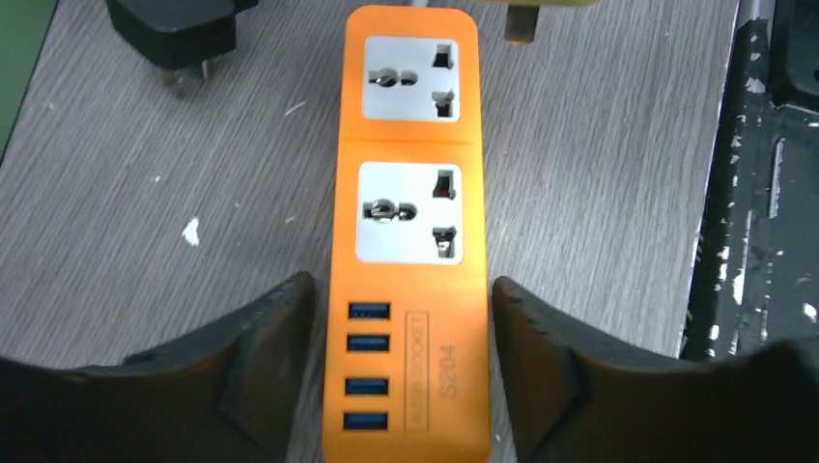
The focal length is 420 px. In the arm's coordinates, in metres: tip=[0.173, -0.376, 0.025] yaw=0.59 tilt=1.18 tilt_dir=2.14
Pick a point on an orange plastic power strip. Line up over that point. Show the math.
Orange plastic power strip: at (408, 242)
Going straight down, the gripper lands at: (402, 284)
Gap right in the image ~ 0.001 m
Gap up in the image ~ 0.009 m
Image right, in the arm's axes = (cos(yaw), sin(yaw)) = (cos(0.59), sin(0.59)) = (0.831, 0.556)
Image up, in the arm's axes = (-sin(yaw), cos(yaw)) = (-0.556, 0.831)
Move = gap right * image right + gap up * image up = 0.001 * (0.831, 0.556) + 0.009 * (-0.556, 0.831) = (-0.004, 0.008) m
New position = tip + move = (0.173, -0.376) + (-0.004, 0.008) = (0.169, -0.368) m
Length of the move = sqrt((-0.004)**2 + 0.008**2) = 0.009 m
Lined up before moving (within 0.02 m)? 0.009 < 0.02, so yes
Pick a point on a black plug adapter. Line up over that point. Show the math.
Black plug adapter: at (178, 33)
Going straight down, the gripper lands at: (402, 284)
Gap right in the image ~ -0.077 m
Gap up in the image ~ 0.078 m
Image right, in the arm's axes = (cos(yaw), sin(yaw)) = (cos(0.59), sin(0.59)) = (0.831, 0.556)
Image up, in the arm's axes = (-sin(yaw), cos(yaw)) = (-0.556, 0.831)
Move = gap right * image right + gap up * image up = -0.077 * (0.831, 0.556) + 0.078 * (-0.556, 0.831) = (-0.107, 0.022) m
New position = tip + move = (0.173, -0.376) + (-0.107, 0.022) = (0.066, -0.354) m
Length of the move = sqrt((-0.107)**2 + 0.022**2) = 0.109 m
Lined up before moving (within 0.02 m)? 0.109 >= 0.02, so no
